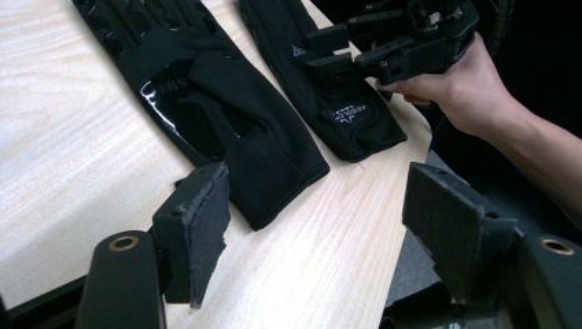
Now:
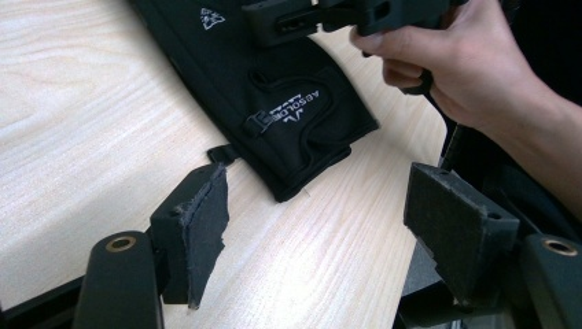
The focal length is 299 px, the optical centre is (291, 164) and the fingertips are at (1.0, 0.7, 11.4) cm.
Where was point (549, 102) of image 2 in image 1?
[522, 121]
